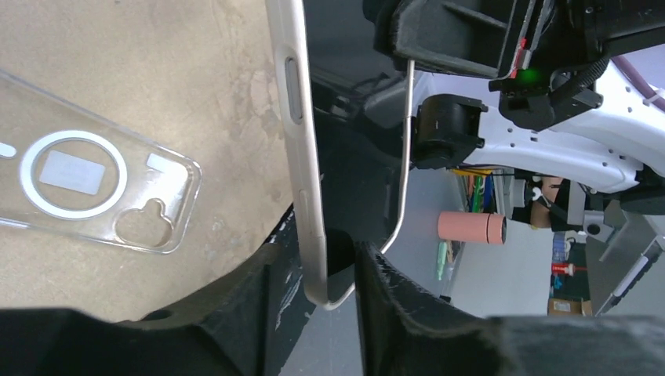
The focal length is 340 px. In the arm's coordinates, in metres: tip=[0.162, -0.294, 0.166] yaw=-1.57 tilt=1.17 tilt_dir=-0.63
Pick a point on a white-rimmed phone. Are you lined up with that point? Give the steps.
White-rimmed phone: pixel (301, 171)
Going straight down, the gripper lands at: (319, 248)
Gap right in the image ≈ -0.029 m
Gap up in the image ≈ 0.031 m
Image right, in the arm's axes = (cos(yaw), sin(yaw)) = (cos(-1.57), sin(-1.57)) = (0.001, -1.000)
Image up, in the arm's axes = (-sin(yaw), cos(yaw)) = (1.000, 0.001)
Move = gap right × image right + gap up × image up = -0.029 × (0.001, -1.000) + 0.031 × (1.000, 0.001) = (0.031, 0.029) m
Target = tip + move = (0.162, -0.294) + (0.031, 0.029) = (0.193, -0.265) m
Distance to move = √(0.031² + 0.029²) = 0.042 m
Lined up (within 0.02 m)? 0.042 ≥ 0.02, so no
